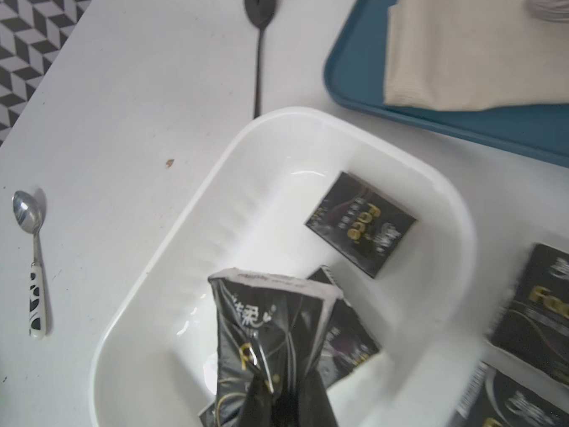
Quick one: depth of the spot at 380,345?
18.8 centimetres
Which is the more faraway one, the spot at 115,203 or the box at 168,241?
The spot at 115,203
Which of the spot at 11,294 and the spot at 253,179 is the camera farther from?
The spot at 11,294
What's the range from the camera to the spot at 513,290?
16.9 centimetres
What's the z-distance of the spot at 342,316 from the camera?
17.6 centimetres
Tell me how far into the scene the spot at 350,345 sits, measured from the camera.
17.1 centimetres
